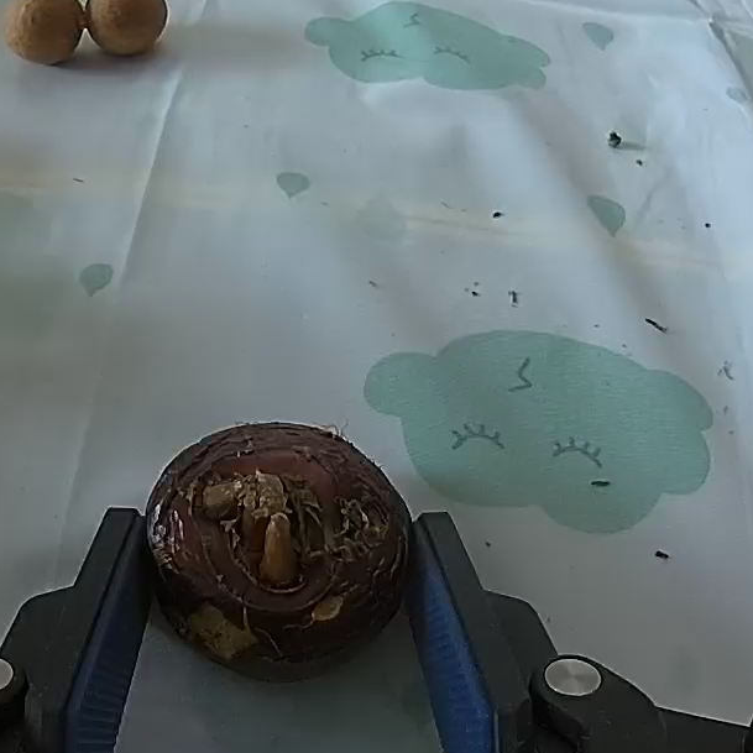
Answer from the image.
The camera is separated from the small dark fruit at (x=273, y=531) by 10.0 centimetres.
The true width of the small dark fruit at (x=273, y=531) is 3.6 centimetres.
